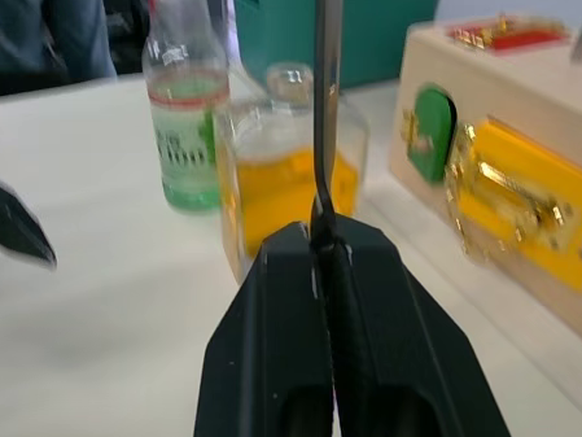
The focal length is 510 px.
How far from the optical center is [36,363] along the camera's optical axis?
29.8cm

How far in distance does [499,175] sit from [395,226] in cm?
9.9

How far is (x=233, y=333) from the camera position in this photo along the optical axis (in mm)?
69

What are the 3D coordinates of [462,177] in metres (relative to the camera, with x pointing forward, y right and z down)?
(0.370, 0.122, -0.030)

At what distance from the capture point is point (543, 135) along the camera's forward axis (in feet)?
1.00

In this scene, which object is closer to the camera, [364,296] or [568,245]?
[364,296]

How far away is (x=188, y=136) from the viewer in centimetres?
37.7

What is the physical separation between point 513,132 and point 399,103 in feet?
0.39

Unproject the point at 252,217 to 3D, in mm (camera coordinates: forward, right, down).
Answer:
(329, -26, -1)

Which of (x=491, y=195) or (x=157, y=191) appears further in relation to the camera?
(x=157, y=191)

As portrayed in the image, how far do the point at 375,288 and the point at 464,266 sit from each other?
0.33 m

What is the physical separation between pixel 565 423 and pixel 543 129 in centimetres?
16.5

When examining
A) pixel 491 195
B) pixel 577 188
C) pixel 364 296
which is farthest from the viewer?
pixel 491 195

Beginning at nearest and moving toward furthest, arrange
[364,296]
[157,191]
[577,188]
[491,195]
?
[364,296] → [577,188] → [491,195] → [157,191]

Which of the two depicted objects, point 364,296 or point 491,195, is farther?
point 491,195

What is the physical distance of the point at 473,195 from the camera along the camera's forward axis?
1.188ft

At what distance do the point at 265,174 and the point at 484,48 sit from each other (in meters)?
0.19

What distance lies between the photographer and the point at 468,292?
0.36 meters

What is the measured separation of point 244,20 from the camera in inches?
23.14

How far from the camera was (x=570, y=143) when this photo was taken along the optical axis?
0.29 meters

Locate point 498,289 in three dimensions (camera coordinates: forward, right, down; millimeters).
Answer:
(358, 142, 49)

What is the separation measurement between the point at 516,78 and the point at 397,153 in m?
0.14

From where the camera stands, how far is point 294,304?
0.07 meters
